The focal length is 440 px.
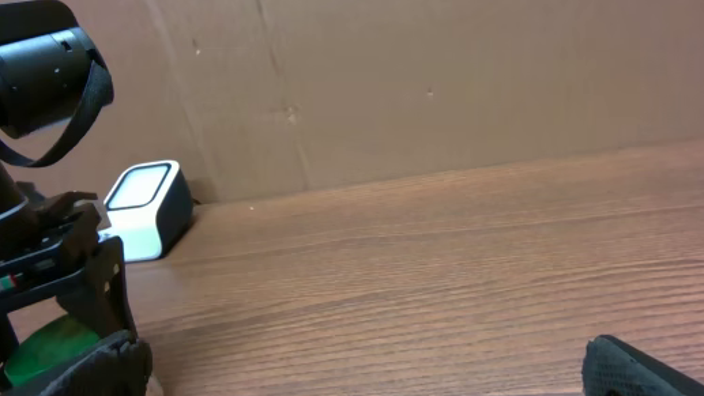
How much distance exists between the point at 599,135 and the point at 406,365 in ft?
1.434

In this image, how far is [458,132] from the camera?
0.600 metres

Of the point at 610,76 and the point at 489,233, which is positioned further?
the point at 610,76

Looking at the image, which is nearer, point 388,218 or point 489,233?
point 489,233

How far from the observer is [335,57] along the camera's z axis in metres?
0.574

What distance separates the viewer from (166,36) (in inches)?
23.18

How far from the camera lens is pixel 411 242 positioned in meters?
0.476

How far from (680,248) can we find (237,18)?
1.804ft

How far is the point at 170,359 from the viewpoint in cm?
38.9

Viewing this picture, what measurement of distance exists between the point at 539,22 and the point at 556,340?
388 mm

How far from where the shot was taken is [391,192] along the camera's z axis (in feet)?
1.972

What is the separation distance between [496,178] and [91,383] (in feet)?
1.795

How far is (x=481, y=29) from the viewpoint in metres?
0.535

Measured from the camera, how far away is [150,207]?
55.4cm

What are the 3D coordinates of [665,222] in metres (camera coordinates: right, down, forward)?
(0.304, 0.024, 0.411)

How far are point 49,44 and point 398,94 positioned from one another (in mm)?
407

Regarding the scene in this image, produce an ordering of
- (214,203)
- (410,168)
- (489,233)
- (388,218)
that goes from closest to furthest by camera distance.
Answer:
(489,233) < (388,218) < (410,168) < (214,203)

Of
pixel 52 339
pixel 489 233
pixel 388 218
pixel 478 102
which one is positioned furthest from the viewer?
pixel 478 102

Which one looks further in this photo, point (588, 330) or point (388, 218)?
point (388, 218)

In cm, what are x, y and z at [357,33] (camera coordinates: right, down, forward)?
(0.7, -20.9, 55.7)

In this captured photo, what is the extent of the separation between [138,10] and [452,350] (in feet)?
1.832

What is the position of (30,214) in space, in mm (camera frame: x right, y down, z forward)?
(-187, 9, 265)

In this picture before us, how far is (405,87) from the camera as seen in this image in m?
0.581
